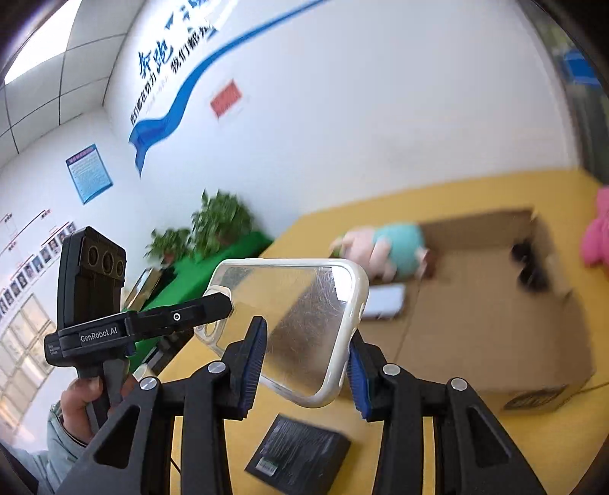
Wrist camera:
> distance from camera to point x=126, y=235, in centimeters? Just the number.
178.7
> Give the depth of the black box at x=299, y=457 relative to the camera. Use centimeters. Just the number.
19.8
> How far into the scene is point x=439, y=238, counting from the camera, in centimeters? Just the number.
40.9
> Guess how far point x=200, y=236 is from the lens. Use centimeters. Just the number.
126.8
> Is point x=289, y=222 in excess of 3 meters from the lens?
No
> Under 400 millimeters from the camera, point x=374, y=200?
No
